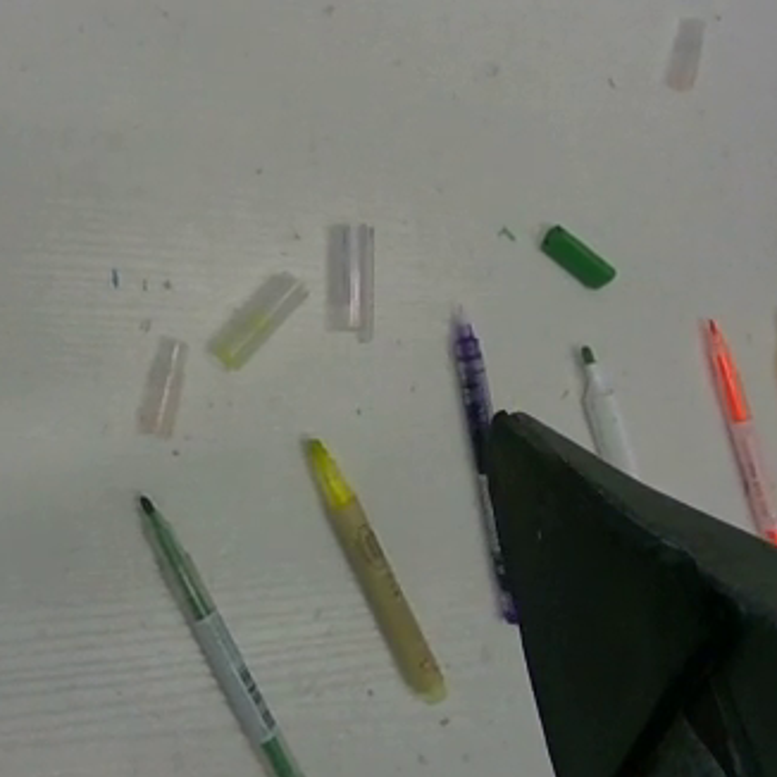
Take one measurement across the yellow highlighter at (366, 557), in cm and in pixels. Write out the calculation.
Physical size ≈ 10.8 cm
Edges: (310, 439), (435, 702)
Apparent size = √((435 − 310)² + (702 − 439)²) = 291 px
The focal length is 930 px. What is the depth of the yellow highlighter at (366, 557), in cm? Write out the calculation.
Distance = focal length × physical size ÷ apparent size = 930 × 10.8 ÷ 291 = 34.5 cm
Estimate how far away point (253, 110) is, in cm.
34.7
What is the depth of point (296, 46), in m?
0.36
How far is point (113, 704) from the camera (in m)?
0.31
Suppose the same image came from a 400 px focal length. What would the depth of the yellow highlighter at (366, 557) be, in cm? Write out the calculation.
Distance = focal length × physical size ÷ apparent size = 400 × 10.8 ÷ 291 = 14.8 cm
